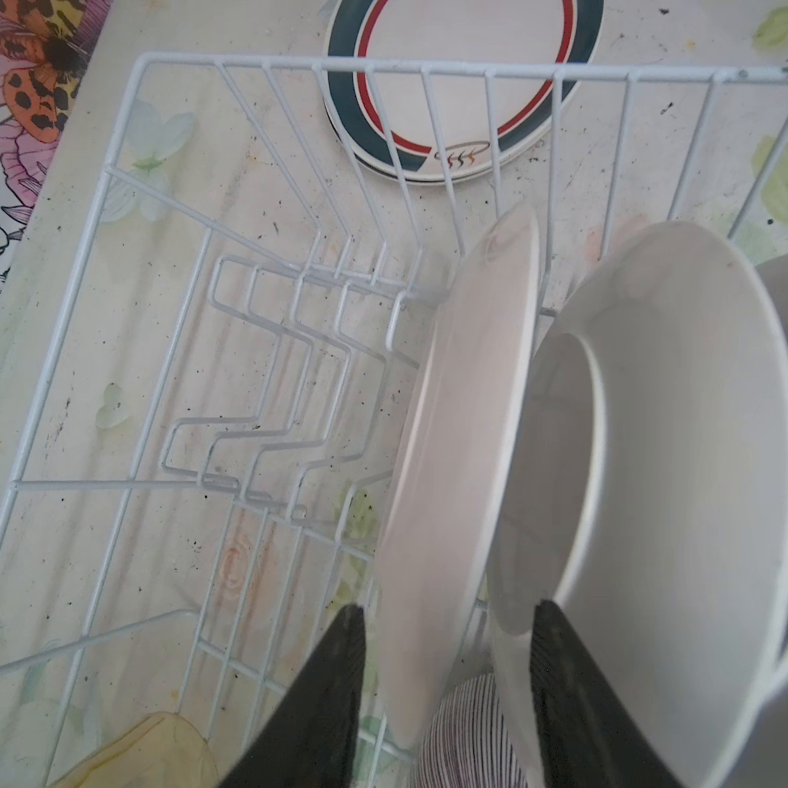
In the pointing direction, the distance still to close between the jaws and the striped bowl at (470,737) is 43 millimeters.
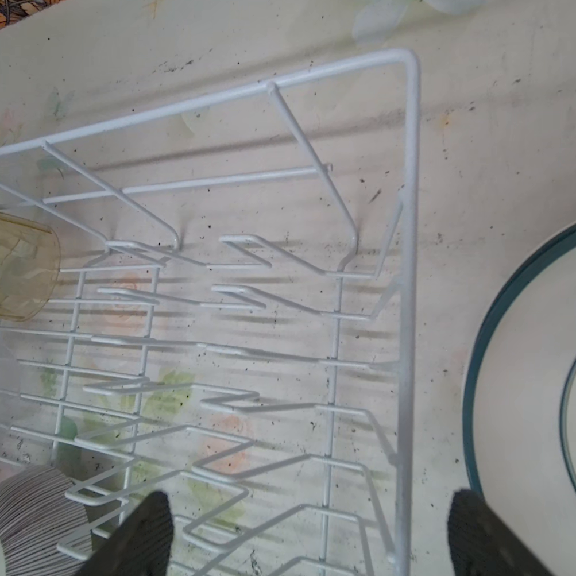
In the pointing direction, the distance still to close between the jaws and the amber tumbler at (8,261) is 223 millimeters.
